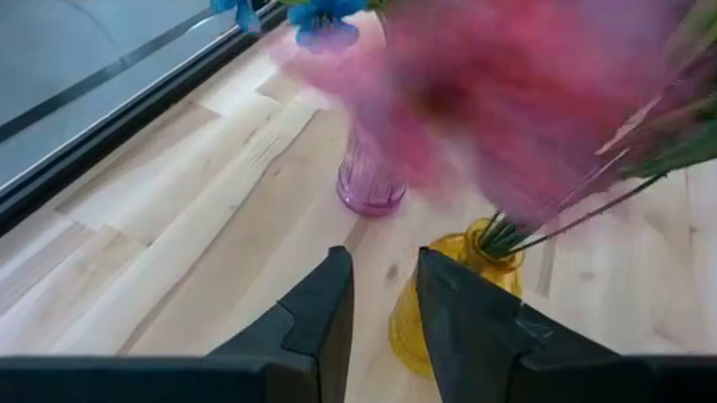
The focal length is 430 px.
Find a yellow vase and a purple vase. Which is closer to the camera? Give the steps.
Yellow vase: pixel (458, 247), depth ≈ 26.5 cm
Purple vase: pixel (369, 186), depth ≈ 37.1 cm
Comparison: 26.5 < 37.1
Closer to the camera: yellow vase
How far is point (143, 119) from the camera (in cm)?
41.9
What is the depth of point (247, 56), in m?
0.525
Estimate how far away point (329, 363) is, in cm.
6.4
